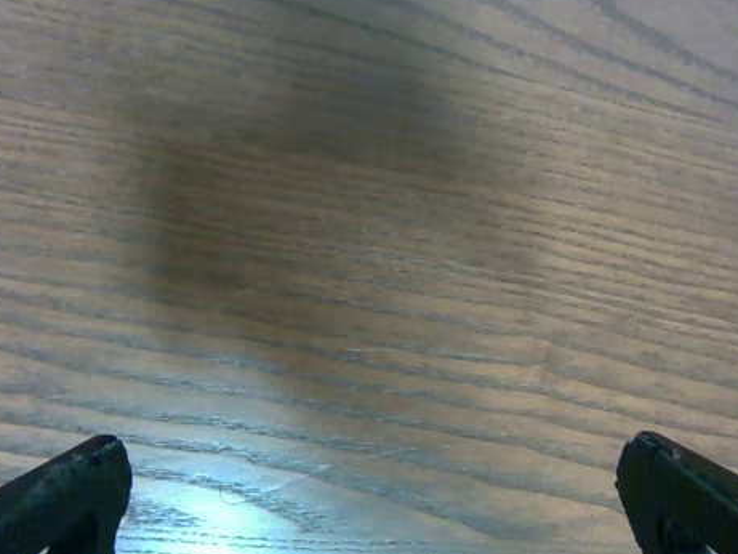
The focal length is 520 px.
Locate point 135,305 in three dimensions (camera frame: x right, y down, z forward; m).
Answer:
(-0.084, 0.010, 0.188)

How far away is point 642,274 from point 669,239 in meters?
0.02

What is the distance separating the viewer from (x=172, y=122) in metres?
0.20

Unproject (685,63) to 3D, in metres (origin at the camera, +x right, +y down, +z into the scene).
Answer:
(0.149, -0.100, 0.240)

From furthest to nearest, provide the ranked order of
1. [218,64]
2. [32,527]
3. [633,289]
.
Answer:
[633,289] > [218,64] > [32,527]

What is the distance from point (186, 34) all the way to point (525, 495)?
22.6 centimetres

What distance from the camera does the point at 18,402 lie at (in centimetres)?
17.9

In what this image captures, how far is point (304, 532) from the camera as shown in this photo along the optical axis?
0.19m

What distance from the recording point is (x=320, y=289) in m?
0.20

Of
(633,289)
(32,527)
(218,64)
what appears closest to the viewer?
(32,527)

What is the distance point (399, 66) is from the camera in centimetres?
21.4

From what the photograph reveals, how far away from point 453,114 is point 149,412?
0.543 feet

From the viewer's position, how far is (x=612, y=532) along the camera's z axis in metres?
0.22

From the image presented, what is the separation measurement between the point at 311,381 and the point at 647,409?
5.77 inches

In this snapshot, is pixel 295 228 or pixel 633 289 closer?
pixel 295 228

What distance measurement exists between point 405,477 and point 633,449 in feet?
0.41

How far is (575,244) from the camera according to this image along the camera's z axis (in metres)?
0.22

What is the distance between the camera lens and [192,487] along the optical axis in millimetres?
188

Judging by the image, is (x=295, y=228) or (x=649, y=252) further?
(x=649, y=252)

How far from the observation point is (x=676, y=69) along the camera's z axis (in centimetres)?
23.9

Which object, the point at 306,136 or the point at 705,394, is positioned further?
the point at 705,394

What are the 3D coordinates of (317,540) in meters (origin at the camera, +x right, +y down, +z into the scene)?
(-0.019, 0.099, 0.194)

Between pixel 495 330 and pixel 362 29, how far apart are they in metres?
0.14
